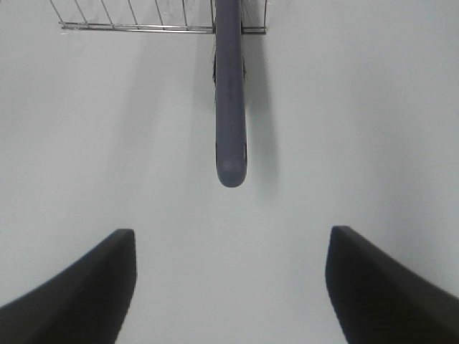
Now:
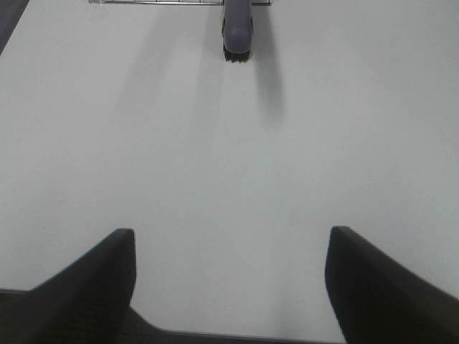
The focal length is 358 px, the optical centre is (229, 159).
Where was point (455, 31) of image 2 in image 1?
out of view
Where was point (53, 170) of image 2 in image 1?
[49, 258]
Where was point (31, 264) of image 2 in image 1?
out of view
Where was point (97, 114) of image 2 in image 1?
[86, 188]
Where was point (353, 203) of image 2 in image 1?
hidden
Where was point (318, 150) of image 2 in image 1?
[311, 233]
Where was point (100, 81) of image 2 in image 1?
[85, 144]
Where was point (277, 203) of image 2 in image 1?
[269, 297]
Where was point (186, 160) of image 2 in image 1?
[180, 246]
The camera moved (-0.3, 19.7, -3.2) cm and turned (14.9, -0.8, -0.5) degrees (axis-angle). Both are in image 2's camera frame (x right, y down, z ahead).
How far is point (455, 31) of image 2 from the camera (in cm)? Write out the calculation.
Same point in image 1: out of view, so can't triangulate
Depth ≈ 50.7 cm
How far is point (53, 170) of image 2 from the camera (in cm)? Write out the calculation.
Same point in image 1: (49, 258)
Lens distortion: small
Corrected for the turn = (49, 258) rotated by (-14.9, 0.8, 0.5) degrees = (34, 366)
Disparity in y = 366 - 170 = 196 px
Pixels from centre = 366 - 159 = 207 px
Depth = (focal length × move down - pixels from centre × move ahead) / disparity = (358 × 19.7 - 207 × (-3.2)) / 196 = (7052.6 - (-662.4)) / 196 = 7715 / 196 = 39.4 cm
